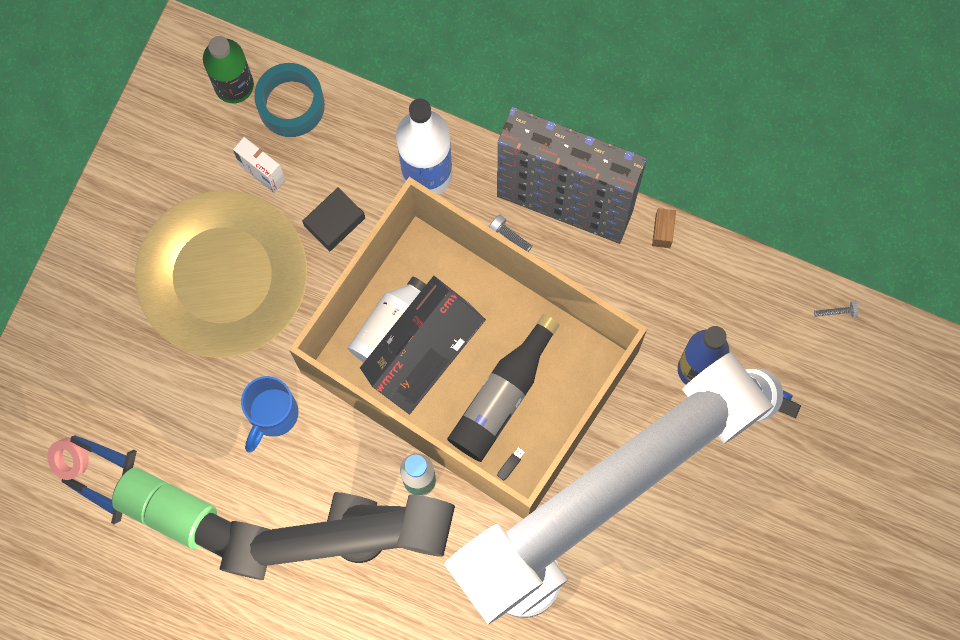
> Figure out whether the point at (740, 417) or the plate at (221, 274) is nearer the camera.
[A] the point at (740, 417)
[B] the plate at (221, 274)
A
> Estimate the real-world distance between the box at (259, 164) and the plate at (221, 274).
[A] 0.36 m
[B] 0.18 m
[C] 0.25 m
B
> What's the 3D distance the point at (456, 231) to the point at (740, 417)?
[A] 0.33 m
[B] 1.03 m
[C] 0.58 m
C
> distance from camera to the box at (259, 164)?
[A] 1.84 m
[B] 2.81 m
B
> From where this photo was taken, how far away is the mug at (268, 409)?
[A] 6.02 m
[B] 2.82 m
B
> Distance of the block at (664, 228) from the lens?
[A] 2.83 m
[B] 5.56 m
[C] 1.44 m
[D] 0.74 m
A
